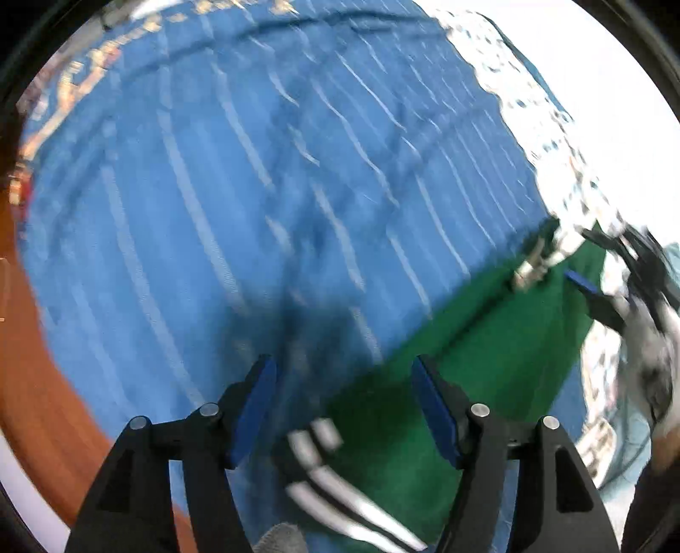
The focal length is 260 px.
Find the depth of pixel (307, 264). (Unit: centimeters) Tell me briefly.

The range from the camera to pixel (307, 264) is 20.4 centimetres.

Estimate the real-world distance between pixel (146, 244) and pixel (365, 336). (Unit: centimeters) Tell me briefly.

The straight-line distance between pixel (146, 244) and pixel (365, 336) is 19.5 centimetres.

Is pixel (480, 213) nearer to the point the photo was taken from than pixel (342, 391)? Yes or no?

no

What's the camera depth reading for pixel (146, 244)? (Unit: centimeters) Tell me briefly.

Measured from the camera, pixel (146, 244) is 16.1 centimetres away.

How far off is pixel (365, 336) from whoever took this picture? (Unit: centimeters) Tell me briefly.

Pixel (365, 336) is at a depth of 21.3 centimetres.

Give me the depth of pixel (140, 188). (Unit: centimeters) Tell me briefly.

Measured from the camera, pixel (140, 188) is 16.1 centimetres away.

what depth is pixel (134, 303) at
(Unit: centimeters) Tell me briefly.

The camera depth at pixel (134, 303) is 15.5 centimetres.

